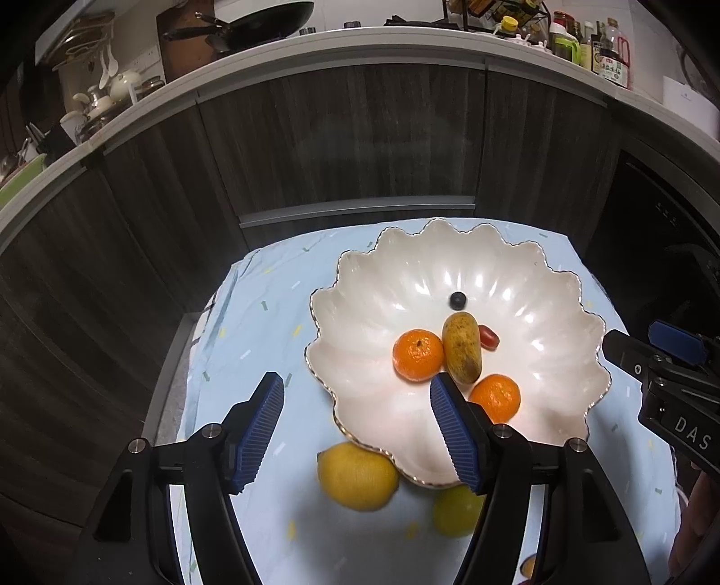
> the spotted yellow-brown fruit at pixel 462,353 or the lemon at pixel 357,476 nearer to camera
The lemon sits closer.
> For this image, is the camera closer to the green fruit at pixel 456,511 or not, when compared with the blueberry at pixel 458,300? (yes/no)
yes
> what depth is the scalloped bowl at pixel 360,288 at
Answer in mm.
It's 288 millimetres away.
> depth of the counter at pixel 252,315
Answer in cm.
About 32.4 centimetres from the camera.
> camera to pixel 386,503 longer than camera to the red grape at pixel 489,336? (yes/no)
no
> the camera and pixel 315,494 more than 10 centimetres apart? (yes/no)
yes
